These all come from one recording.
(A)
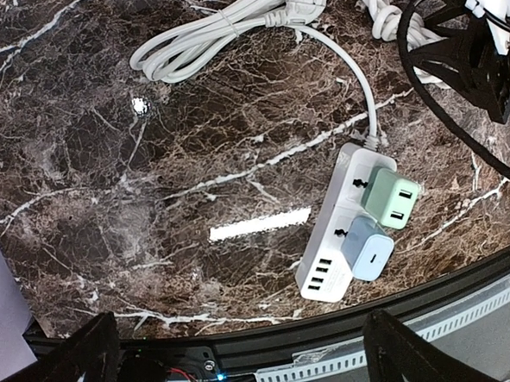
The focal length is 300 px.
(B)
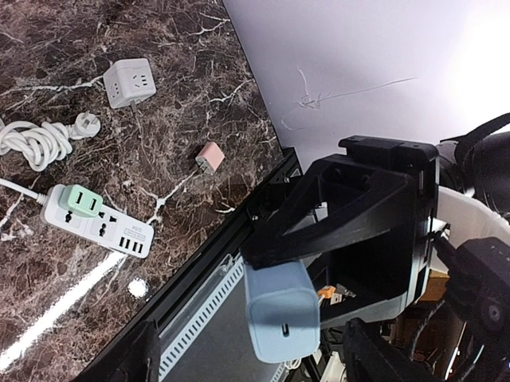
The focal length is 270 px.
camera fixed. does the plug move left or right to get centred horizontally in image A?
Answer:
Left
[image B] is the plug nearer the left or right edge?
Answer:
Left
